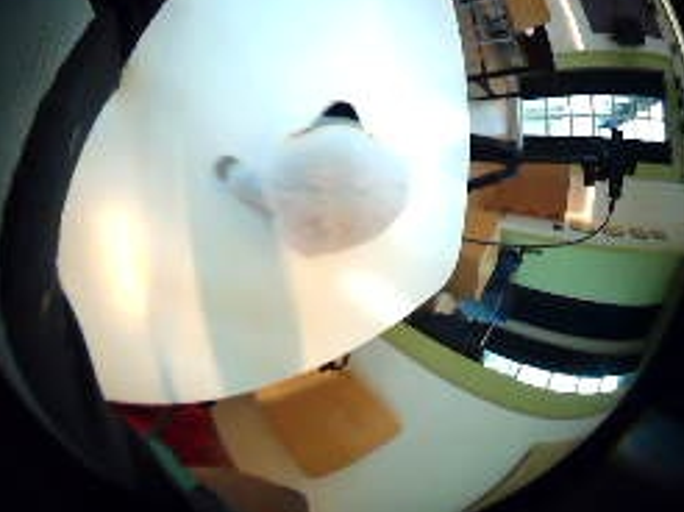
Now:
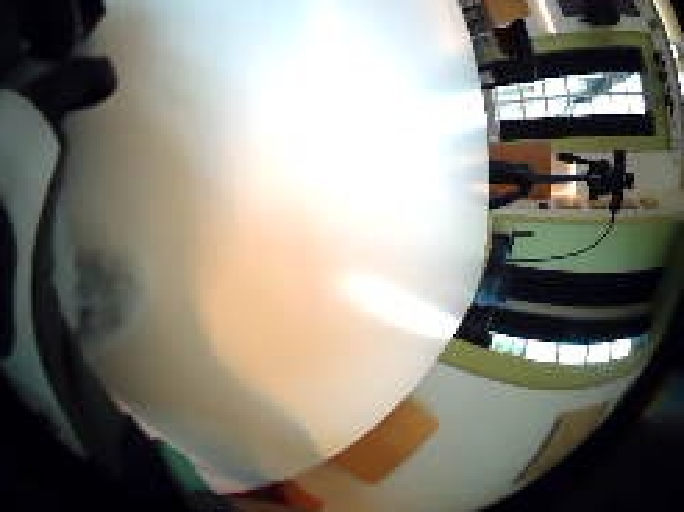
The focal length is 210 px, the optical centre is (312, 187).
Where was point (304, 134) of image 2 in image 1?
[213, 26]
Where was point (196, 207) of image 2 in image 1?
[150, 46]
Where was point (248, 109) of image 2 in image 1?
[187, 13]
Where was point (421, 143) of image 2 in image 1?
[324, 54]
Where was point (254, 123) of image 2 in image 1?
[187, 18]
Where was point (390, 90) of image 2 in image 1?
[293, 14]
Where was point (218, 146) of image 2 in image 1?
[168, 25]
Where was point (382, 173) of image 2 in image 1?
[272, 60]
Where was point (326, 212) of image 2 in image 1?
[217, 66]
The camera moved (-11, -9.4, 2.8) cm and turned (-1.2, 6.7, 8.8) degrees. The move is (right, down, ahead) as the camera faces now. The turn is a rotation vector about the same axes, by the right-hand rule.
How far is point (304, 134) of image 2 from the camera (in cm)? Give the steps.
Same point in image 1: (213, 26)
Lens distortion: too large to triangulate
Depth by eye ≈ 8.9 cm
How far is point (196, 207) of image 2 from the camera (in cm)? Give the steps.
Same point in image 1: (150, 46)
Lens distortion: too large to triangulate
Depth by eye ≈ 6.6 cm
